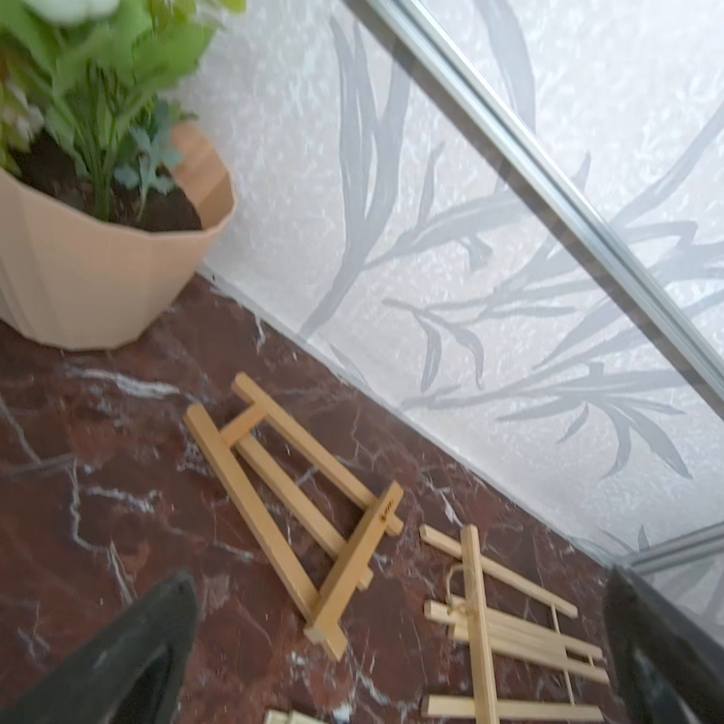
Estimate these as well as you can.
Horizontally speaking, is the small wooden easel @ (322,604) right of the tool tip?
no
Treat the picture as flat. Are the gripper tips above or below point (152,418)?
below
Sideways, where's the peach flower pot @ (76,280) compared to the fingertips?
25.2 cm left
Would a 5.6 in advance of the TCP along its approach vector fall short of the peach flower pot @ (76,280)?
yes
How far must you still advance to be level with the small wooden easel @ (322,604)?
19.0 cm
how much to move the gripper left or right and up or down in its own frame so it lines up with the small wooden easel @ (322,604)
7.3 cm left; 28.9 cm down
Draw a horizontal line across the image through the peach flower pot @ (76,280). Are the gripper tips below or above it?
below
